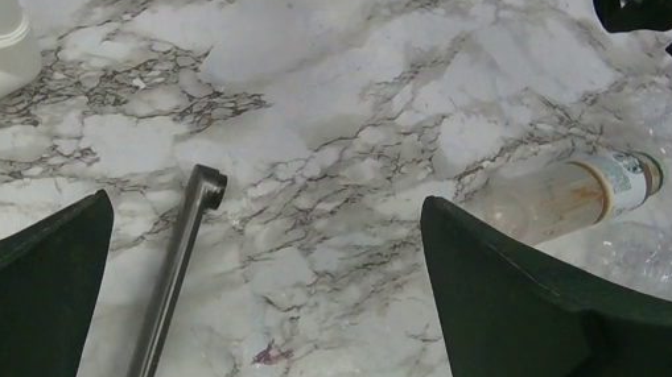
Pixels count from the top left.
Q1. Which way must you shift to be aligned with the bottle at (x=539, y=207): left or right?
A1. right

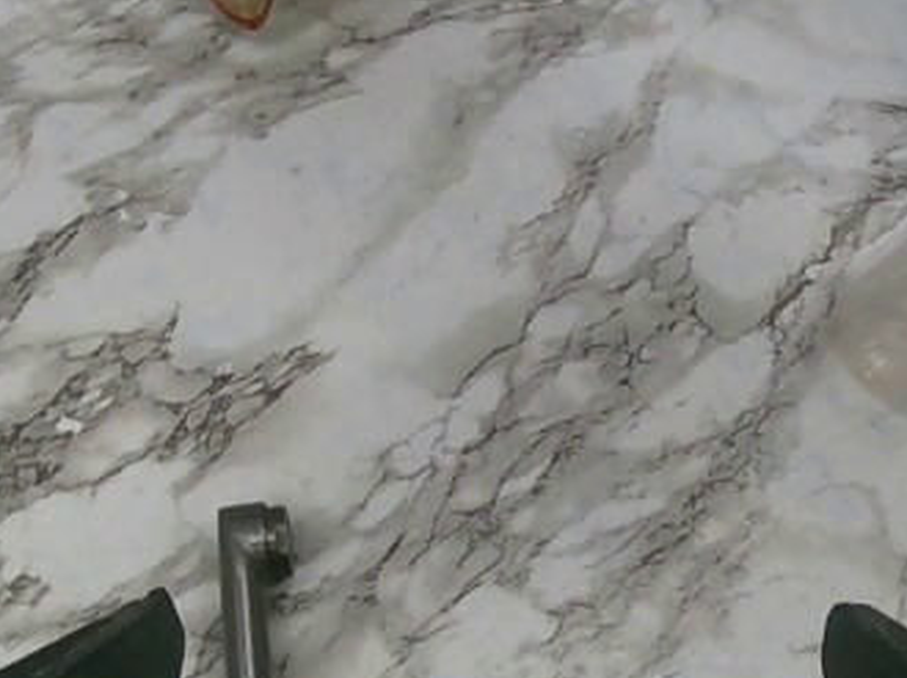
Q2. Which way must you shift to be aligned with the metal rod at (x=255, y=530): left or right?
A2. left

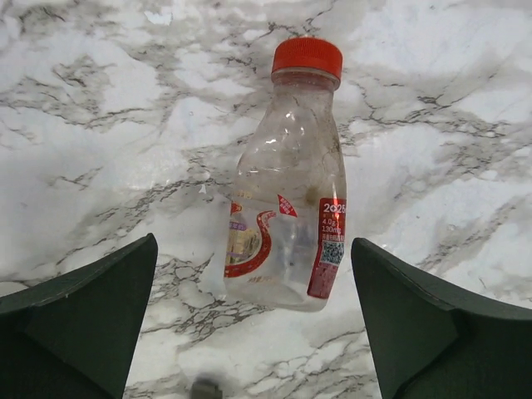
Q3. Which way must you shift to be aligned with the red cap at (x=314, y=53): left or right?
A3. right

